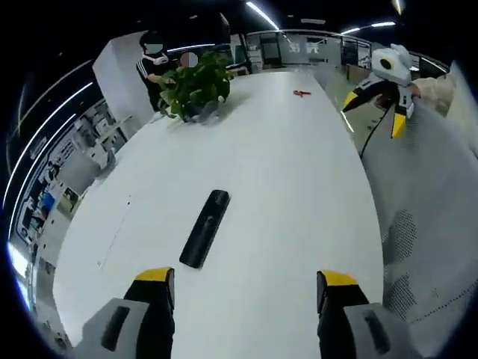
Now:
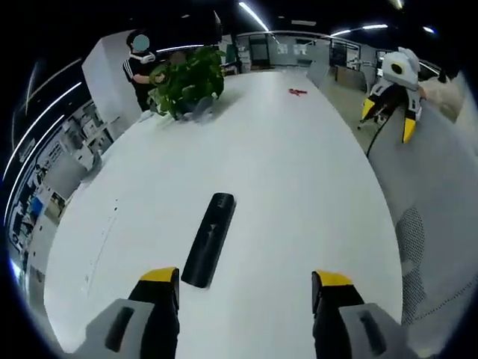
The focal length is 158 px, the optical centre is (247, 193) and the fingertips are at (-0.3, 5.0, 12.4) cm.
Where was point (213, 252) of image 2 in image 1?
[207, 239]
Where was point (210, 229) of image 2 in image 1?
[206, 219]
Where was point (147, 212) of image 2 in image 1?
[156, 206]
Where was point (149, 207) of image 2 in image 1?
[158, 202]
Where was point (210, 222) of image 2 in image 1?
[207, 214]
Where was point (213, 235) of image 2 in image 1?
[208, 226]
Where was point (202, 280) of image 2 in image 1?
[196, 261]
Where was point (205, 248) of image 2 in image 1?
[201, 235]
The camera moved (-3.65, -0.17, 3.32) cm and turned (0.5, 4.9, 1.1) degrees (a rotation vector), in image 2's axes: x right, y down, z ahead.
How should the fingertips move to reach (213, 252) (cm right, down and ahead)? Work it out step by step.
In image 1: (207, 239)
Lens distortion: small
Corrected for the turn = (207, 239) rotated by (-0.5, -4.9, -1.1) degrees = (193, 243)
Disparity in x = 193 - 213 = -20 px
Pixels from centre = 193 - 247 = -54 px
Depth = (focal length × move right - pixels from centre × move ahead) / disparity = (158 × (-3.65) - (-54) × 3.32) / (-20) = (-576.7 - (-179.28)) / (-20) = -397.42 / (-20) = 19.9 cm
Right of the camera ≈ -4.5 cm
Down from the camera ≈ 7.9 cm
Offset = (right, down, depth) - fingertips = (-4.5, 7.9, 19.9) - (-0.3, 5.0, 12.4) = (-4.2, 2.9, 7.5) cm
If I closed now, would that point be between the fingertips? no
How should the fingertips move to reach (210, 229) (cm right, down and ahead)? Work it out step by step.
In image 1: (206, 219)
Lens distortion: small
Corrected for the turn = (206, 219) rotated by (-0.5, -4.9, -1.1) degrees = (192, 222)
Disparity in x = 192 - 210 = -18 px
Pixels from centre = 192 - 247 = -55 px
Depth = (focal length × move right - pixels from centre × move ahead) / disparity = (158 × (-3.65) - (-55) × 3.32) / (-18) = (-576.7 - (-182.6)) / (-18) = -394.1 / (-18) = 21.9 cm
Right of the camera ≈ -5.3 cm
Down from the camera ≈ 5.1 cm
Offset = (right, down, depth) - fingertips = (-5.3, 5.1, 21.9) - (-0.3, 5.0, 12.4) = (-5.0, 0.1, 9.5) cm
If I closed now, would that point be between the fingertips? no
